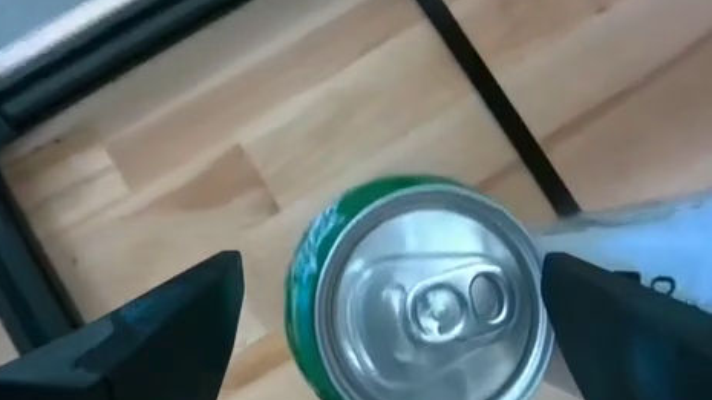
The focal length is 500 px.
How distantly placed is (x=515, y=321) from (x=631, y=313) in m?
0.035

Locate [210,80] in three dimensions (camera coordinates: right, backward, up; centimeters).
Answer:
(-7.0, -23.4, 5.7)

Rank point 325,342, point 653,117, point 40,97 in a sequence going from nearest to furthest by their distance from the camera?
point 325,342, point 40,97, point 653,117

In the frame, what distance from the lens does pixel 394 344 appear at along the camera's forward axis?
11.0cm

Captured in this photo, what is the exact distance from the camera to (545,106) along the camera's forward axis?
0.786ft

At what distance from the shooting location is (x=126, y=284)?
8.88 inches

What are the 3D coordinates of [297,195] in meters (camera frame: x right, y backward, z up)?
(-0.027, -0.232, 0.002)

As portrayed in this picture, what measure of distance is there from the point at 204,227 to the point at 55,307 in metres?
0.070

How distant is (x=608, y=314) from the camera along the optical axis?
85 mm

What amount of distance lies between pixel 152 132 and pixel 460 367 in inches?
7.21

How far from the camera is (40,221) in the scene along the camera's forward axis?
0.226m

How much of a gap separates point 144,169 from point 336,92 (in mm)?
97

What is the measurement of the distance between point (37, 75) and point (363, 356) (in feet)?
0.657

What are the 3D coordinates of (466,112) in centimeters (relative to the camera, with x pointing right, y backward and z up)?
(5.3, -23.8, 4.2)

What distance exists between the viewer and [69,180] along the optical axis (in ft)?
0.748

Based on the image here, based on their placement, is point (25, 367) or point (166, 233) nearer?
point (25, 367)

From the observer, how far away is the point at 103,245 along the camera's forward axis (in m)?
0.226

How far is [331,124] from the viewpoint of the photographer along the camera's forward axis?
0.771 ft

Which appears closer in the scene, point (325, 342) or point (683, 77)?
point (325, 342)

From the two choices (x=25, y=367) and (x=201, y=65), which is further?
(x=201, y=65)

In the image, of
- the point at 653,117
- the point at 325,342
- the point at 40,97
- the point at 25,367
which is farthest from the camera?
the point at 653,117

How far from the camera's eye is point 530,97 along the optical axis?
24.0cm

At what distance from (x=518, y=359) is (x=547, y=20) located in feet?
0.624
